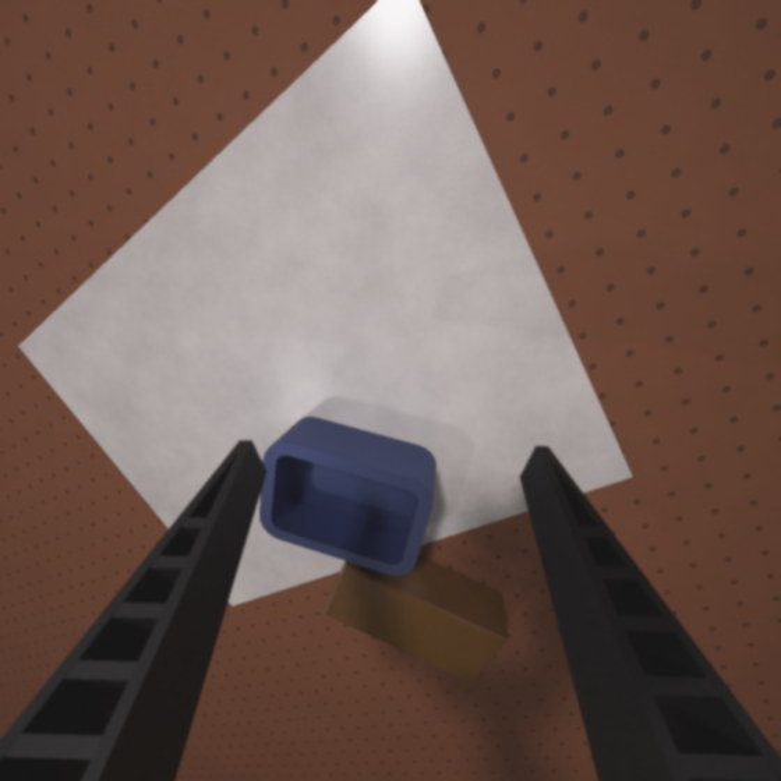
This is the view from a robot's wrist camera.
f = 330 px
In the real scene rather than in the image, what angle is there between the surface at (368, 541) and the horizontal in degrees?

90

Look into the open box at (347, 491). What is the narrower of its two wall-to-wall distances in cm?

5.1

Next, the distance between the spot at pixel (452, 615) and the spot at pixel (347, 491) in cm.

9.2

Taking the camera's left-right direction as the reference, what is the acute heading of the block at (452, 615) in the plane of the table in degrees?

21

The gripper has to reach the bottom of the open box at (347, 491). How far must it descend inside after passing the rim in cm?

2.7

